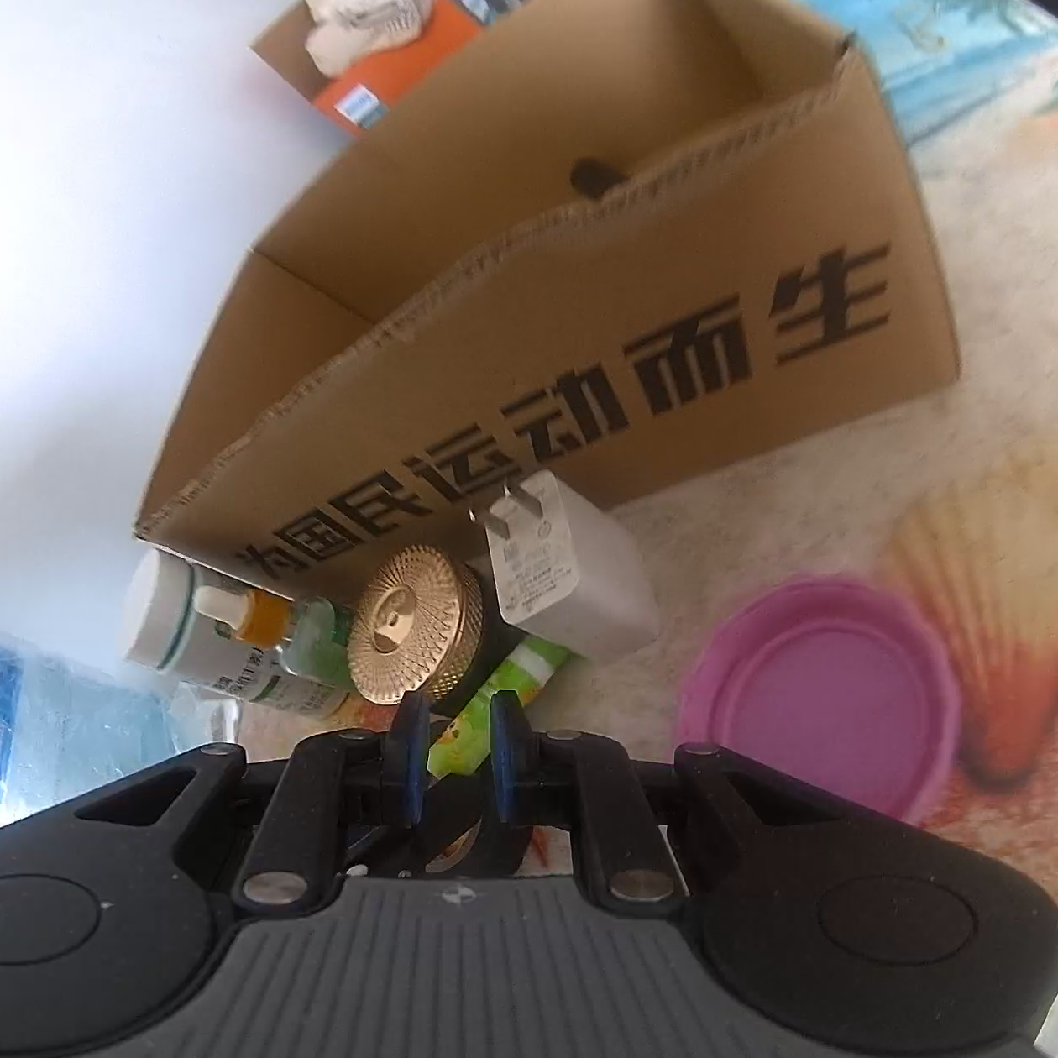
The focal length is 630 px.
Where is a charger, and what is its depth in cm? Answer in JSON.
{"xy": [569, 573], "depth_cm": 15.9}
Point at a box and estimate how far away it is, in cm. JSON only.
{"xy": [443, 322], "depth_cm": 13.6}
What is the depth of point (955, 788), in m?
0.11
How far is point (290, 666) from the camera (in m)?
0.23
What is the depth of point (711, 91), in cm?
22.8
